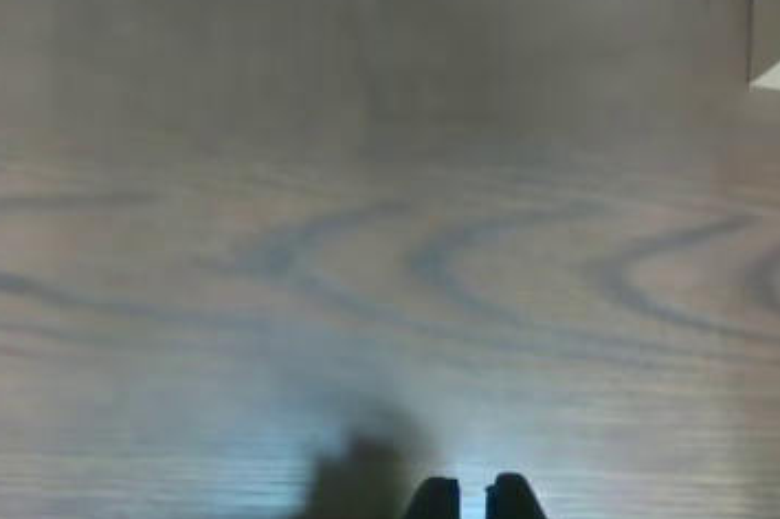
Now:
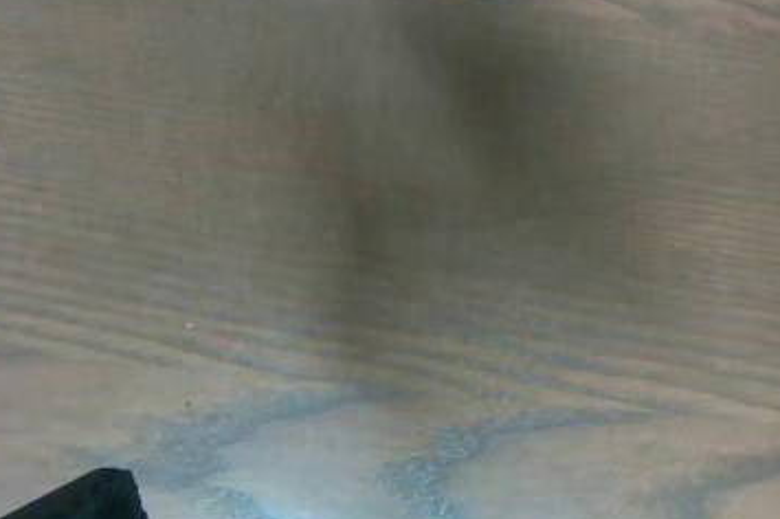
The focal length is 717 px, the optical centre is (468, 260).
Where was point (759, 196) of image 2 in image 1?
[651, 58]
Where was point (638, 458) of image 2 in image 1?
[573, 241]
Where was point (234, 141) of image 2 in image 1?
[275, 39]
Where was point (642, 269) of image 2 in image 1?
[570, 113]
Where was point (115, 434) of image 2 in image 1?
[218, 243]
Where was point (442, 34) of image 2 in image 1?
out of view
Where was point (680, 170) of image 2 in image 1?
[594, 42]
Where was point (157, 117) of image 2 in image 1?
[218, 25]
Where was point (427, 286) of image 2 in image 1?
[420, 133]
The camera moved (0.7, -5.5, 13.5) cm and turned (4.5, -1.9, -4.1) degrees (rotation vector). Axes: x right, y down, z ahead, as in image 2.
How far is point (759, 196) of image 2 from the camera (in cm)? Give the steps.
In image 1: (651, 58)
Lens distortion: small
Without the rotation = (651, 58) rotated by (-4.5, 1.9, 4.1) degrees = (685, 130)
Shift in x = 685 - 759 = -74 px
Pixels from centre = 685 - 468 = 217 px
Depth = (focal length * move right - pixels from centre * move ahead) / shift = (717 * 0.7 - 217 * 13.5) / (-74) = (501.9 - 2929.5) / (-74) = -2427.6 / (-74) = 32.8 cm
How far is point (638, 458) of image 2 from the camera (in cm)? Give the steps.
In image 1: (573, 241)
Lens distortion: small
Without the rotation = (573, 241) rotated by (-4.5, 1.9, 4.1) degrees = (597, 306)
Shift in y = 306 - 458 = -152 px
Pixels from centre = 306 - 260 = 46 px
Depth = (focal length * move down - pixels from centre * move ahead) / shift = (717 * (-5.5) - 46 * 13.5) / (-152) = (-3943.5 - 621) / (-152) = -4564.5 / (-152) = 30.0 cm
